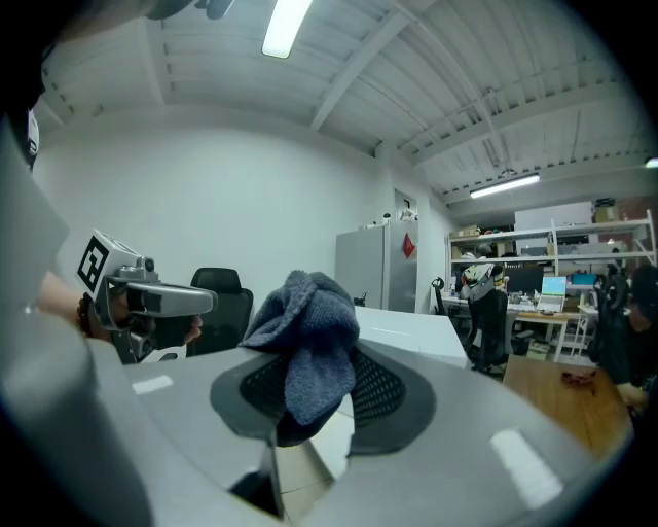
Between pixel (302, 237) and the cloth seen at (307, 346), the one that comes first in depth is the cloth seen at (307, 346).
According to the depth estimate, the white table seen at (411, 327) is 40.2 cm from the camera.
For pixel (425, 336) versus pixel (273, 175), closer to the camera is pixel (425, 336).
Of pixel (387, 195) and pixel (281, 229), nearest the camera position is pixel (281, 229).
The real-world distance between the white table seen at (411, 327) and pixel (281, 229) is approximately 118.8 cm.
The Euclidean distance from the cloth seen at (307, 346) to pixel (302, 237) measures 133.3 cm.
